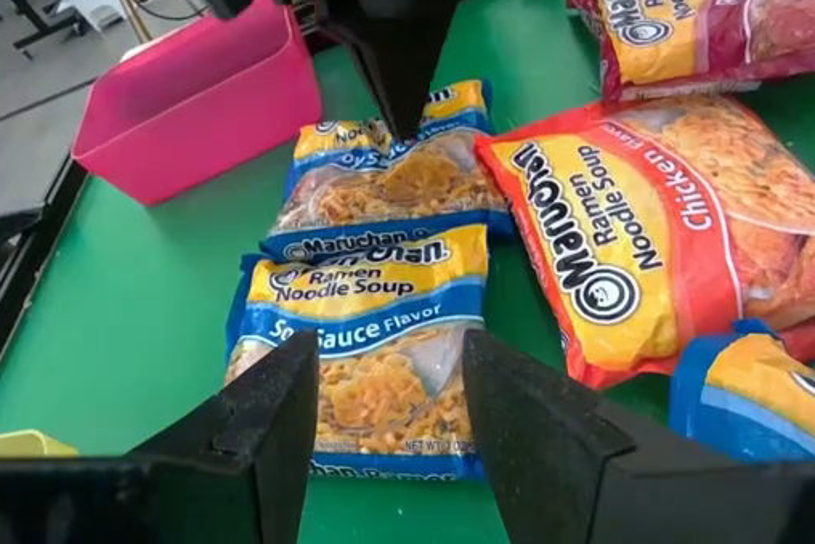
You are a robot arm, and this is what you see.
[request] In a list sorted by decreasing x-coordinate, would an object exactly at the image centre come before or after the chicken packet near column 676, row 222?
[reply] After.
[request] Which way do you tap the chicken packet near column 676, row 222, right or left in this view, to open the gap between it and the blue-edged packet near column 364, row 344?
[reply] Right.
